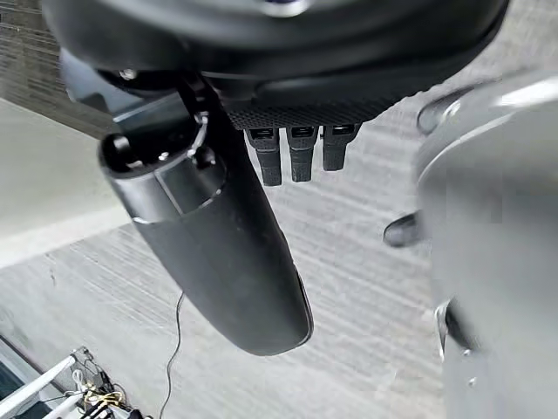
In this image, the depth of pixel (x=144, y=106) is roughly 5 cm.
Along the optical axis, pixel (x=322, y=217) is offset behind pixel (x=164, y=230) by 62 cm.
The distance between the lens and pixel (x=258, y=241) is 7 cm.
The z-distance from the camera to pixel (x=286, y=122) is 8 cm.
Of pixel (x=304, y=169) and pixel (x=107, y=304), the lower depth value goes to pixel (x=304, y=169).
